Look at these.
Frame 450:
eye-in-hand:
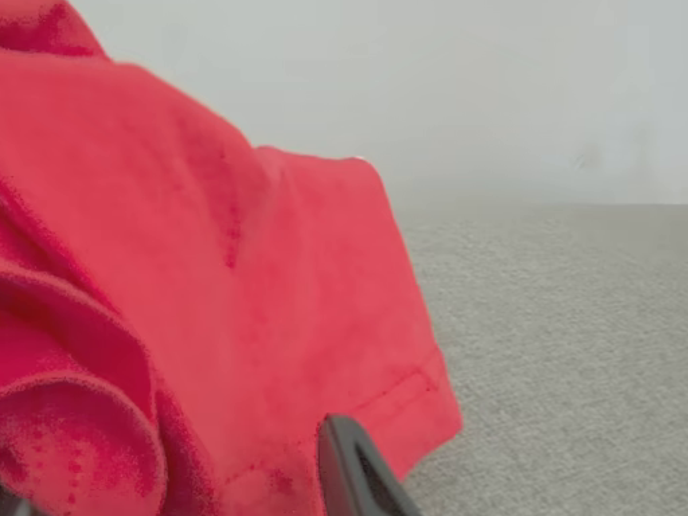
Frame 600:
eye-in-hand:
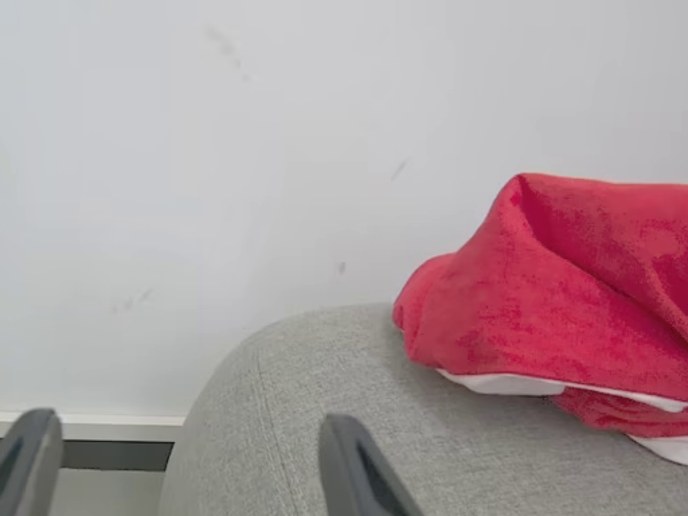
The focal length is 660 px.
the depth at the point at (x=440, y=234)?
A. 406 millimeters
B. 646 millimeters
B
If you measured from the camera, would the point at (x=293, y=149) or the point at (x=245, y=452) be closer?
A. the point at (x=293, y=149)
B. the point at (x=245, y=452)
B
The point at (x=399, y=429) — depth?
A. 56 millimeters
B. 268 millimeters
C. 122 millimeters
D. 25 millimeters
B
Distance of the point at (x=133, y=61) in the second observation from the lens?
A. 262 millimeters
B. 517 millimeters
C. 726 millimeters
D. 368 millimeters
B
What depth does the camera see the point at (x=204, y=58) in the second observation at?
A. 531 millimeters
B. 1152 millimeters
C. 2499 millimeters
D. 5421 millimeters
A
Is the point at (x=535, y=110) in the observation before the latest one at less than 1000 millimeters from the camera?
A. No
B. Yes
B
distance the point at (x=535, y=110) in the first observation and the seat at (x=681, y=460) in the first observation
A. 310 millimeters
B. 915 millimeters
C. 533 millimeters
C
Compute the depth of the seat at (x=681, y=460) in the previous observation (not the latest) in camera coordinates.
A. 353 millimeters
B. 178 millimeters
B
